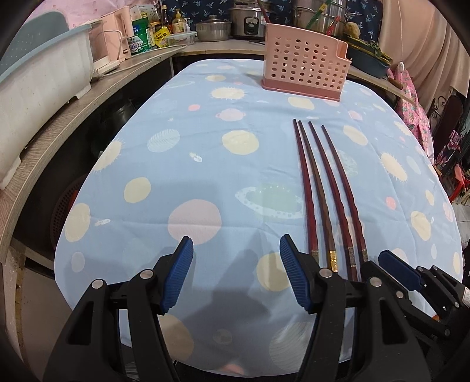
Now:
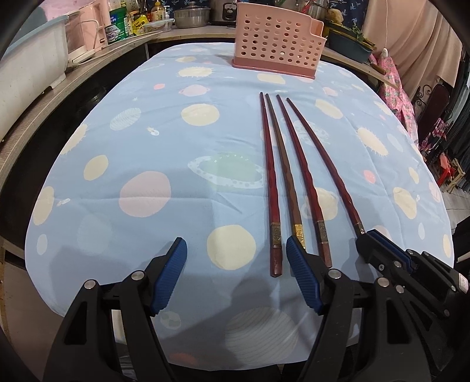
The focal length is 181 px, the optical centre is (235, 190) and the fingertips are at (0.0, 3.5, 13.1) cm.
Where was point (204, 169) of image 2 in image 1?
[250, 199]
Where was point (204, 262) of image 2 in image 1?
[254, 286]
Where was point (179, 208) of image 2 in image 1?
[229, 236]
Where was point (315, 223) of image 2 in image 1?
[345, 249]
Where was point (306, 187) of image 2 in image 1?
[338, 216]
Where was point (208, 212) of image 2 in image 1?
[256, 241]
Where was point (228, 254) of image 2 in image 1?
[274, 277]
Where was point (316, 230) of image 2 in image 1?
[346, 256]
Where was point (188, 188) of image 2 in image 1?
[237, 217]
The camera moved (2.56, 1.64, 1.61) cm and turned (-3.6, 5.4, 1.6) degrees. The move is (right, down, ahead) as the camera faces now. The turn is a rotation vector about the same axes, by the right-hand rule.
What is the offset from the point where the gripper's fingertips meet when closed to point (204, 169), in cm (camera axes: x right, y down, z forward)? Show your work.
Match in image 1: (250, 199)
Lens distortion: small
With the camera's turn undone = (250, 199) rotated by (3.6, -5.4, -1.6) degrees = (233, 187)
Parallax in x = 233 − 204 = 29 px
Pixels from centre = 233 − 235 = -2 px
Depth = (focal length × move right − pixels from centre × move ahead) ÷ parallax = (181 × 2.56 − (-2) × 1.61) ÷ 29 = (463.36 − (-3.22)) ÷ 29 = 466.58 ÷ 29 = 16.1 cm
Right of the camera = (x − centre x) × depth ÷ focal length = (204 − 235) × 16.1 ÷ 181 = -2.8 cm
Down from the camera = (y − centre y) × depth ÷ focal length = (169 − 190) × 16.1 ÷ 181 = -1.9 cm
From the fingertips = (right, down, depth) − fingertips = (-2.8, -1.9, 16.1) − (0.0, 3.5, 13.1) = (-2.8, -5.4, 3.0) cm
Would the fingertips close on that exact spot? no
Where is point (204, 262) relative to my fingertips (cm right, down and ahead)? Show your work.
Match in image 1: (254, 286)
Lens distortion: too large to triangulate
Estimated depth ≈ 11.6 cm
Right of the camera ≈ -2.2 cm
Down from the camera ≈ 5.0 cm
From the fingertips = (right, down, depth) − fingertips = (-2.2, 5.0, 11.6) − (0.0, 3.5, 13.1) = (-2.2, 1.5, -1.5) cm
Would the fingertips close on that exact spot? maybe
